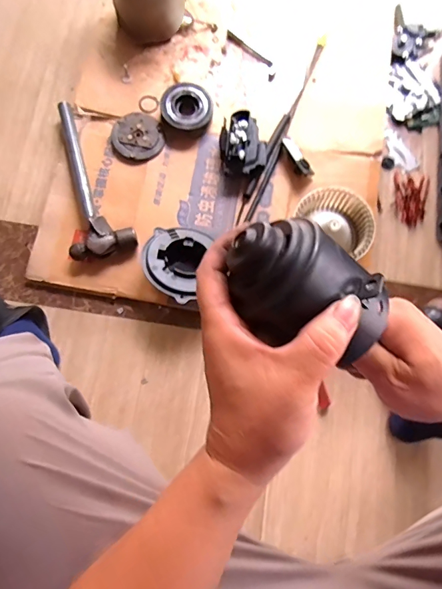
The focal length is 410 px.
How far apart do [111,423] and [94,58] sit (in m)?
0.75

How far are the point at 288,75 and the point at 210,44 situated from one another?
184mm

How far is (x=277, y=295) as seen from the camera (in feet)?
0.74

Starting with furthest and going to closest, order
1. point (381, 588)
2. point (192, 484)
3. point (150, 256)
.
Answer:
1. point (150, 256)
2. point (381, 588)
3. point (192, 484)

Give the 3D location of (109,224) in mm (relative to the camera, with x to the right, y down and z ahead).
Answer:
(-210, -132, 769)

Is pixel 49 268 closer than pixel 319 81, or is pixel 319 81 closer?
pixel 49 268

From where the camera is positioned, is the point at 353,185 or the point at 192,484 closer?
the point at 192,484

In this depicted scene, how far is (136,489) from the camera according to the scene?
32.4 centimetres

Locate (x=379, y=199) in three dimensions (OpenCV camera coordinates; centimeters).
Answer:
(32.4, -19.6, 83.7)

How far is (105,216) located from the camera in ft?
2.56

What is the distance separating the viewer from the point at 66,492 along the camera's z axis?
287 mm

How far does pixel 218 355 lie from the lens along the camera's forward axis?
0.750ft

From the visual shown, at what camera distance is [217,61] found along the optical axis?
2.910ft

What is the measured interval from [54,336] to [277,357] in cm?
62.4

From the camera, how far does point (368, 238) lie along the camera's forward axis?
726 millimetres

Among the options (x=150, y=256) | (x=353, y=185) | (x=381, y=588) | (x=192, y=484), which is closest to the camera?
(x=192, y=484)

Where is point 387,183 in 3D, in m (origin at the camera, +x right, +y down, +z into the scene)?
(0.346, -0.232, 0.852)

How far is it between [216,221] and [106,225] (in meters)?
0.21

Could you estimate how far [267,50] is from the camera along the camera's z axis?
0.90 m

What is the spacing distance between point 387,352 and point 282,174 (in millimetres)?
618

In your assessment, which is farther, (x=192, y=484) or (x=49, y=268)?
(x=49, y=268)

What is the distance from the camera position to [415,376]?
25.7 centimetres

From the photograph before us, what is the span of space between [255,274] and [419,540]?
12.96 inches
